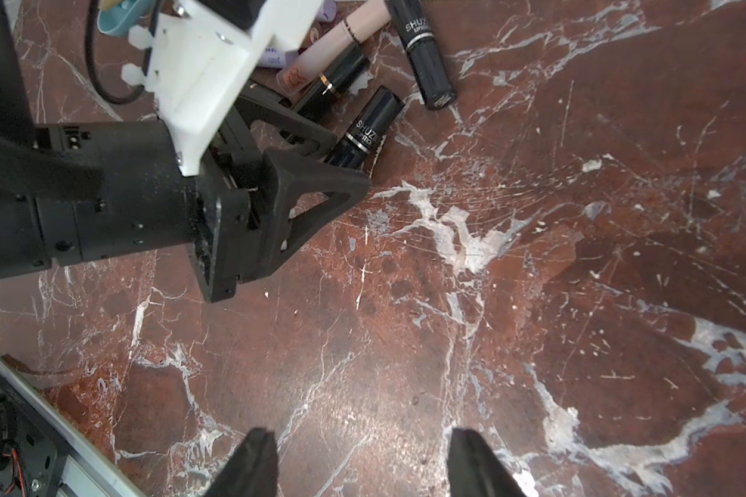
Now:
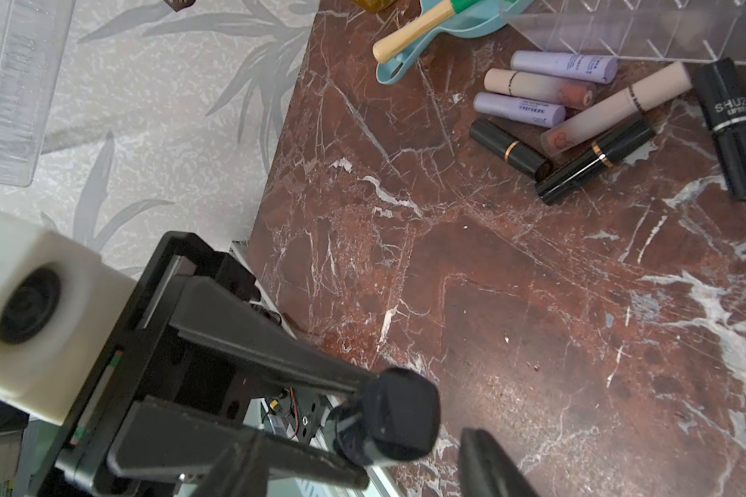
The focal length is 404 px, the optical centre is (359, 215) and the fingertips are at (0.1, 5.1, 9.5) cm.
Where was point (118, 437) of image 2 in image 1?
out of view
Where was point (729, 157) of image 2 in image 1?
[419, 69]
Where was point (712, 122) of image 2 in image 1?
[407, 44]
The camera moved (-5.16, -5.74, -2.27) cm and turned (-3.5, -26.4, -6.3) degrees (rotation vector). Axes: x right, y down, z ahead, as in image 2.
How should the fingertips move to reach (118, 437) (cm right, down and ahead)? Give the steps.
Same point in image 1: out of view, so can't triangulate
Depth by eye: about 13.0 cm
Right of the camera: about -7.7 cm
Down from the camera: about 6.7 cm
Offset = (right, down, depth) - fingertips = (-7.7, 6.7, 13.0) - (0.1, 5.1, 9.5) = (-7.8, 1.6, 3.5) cm
Between the fingers? no
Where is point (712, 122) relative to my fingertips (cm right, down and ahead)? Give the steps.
Same point in image 1: (407, 44)
Lens distortion: small
With the camera's turn undone = (407, 44) rotated by (3.5, 26.4, 6.3) degrees = (655, -5)
Disparity in y = -5 - 122 = -127 px
Pixels from centre = -5 - 215 = -220 px
Depth = (focal length * move down - pixels from centre * move ahead) / disparity = (404 * (-5.74) - (-220) * (-2.27)) / (-127) = (-2318.96 - 499.4) / (-127) = -2818.36 / (-127) = 22.2 cm
Right of the camera: about 19.5 cm
Down from the camera: about -4.8 cm
Offset = (right, down, depth) - fingertips = (19.5, -4.8, 22.2) - (0.1, 5.1, 9.5) = (19.4, -9.9, 12.7) cm
Between the fingers? no
